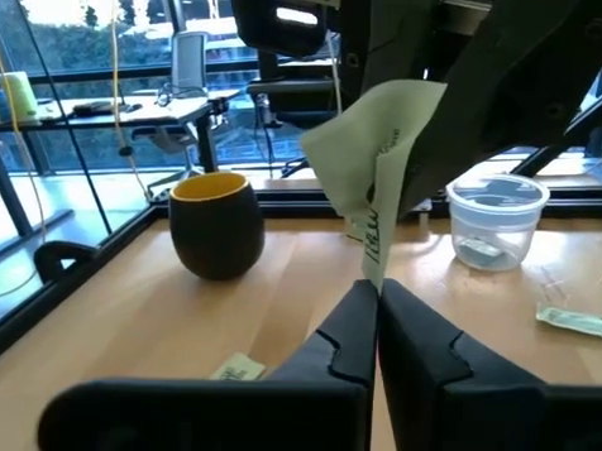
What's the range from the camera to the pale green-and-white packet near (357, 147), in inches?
It's about 3.6 in away.
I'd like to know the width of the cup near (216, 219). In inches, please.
Something like 3.9 in.
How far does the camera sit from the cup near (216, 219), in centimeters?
About 43.1 cm.
